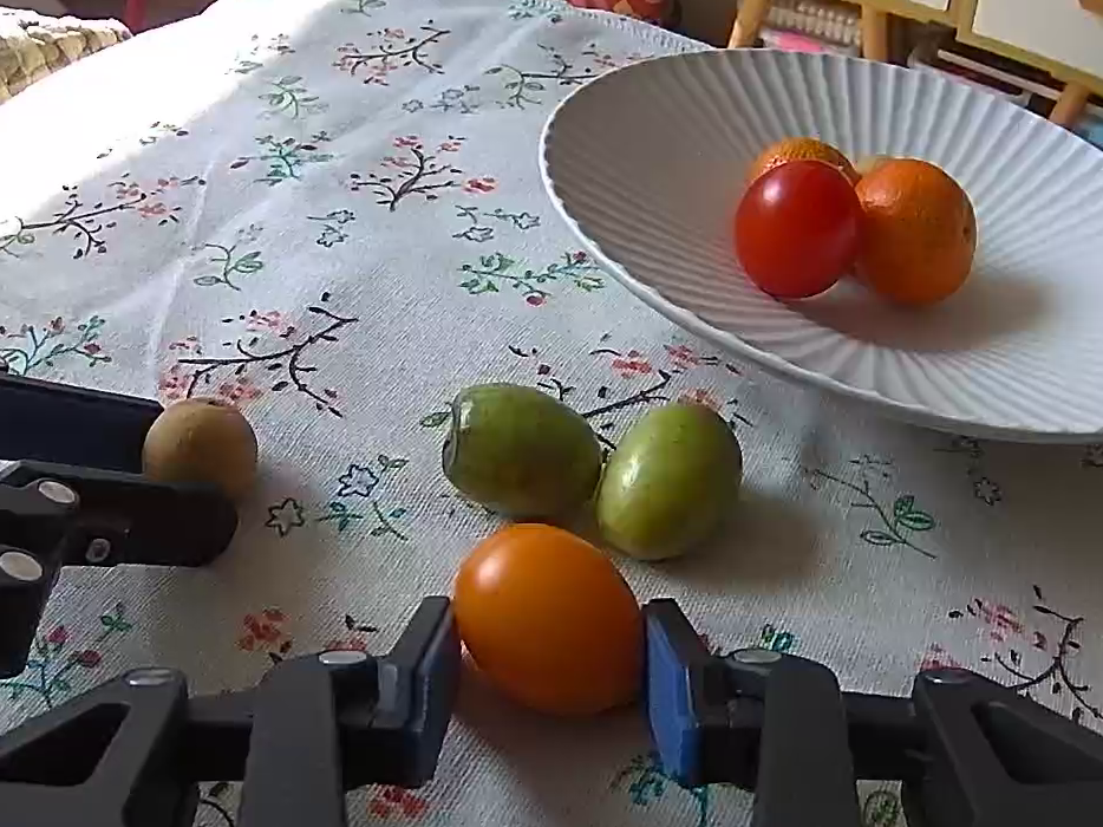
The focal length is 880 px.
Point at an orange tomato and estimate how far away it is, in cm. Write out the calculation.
Location: (550, 618)
Endpoints: (547, 523), (547, 715)
Apparent span = 715 − 523 = 192 px
Real span ≈ 3.3 cm
Distance = focal length × real span / apparent span = 880 × 3.3 / 192 = 15.1 cm
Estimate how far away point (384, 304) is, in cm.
23.8
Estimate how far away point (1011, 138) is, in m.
0.279
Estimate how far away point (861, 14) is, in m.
1.034
